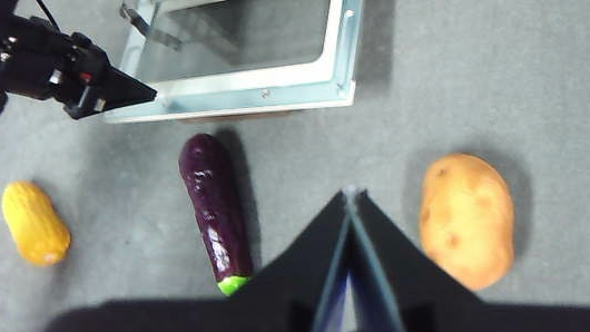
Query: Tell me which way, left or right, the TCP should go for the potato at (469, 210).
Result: With respect to the fingers, the potato at (469, 210) is located on the right.
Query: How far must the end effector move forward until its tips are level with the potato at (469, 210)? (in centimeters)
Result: Depth-wise, along the approach, the potato at (469, 210) lies in front of the fingers by 17.0 cm.
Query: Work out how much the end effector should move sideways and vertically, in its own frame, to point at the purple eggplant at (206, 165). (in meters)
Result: To line the gripper up with the purple eggplant at (206, 165) in its own frame, it should move 0.138 m left and 0.150 m down.
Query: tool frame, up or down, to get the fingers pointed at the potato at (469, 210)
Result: To aim directly at the potato at (469, 210), the end effector must shift, in its own frame, down.
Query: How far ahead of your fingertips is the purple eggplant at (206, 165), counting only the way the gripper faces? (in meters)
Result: For the fingertips to be even with the purple eggplant at (206, 165), the arm must advance 0.302 m.
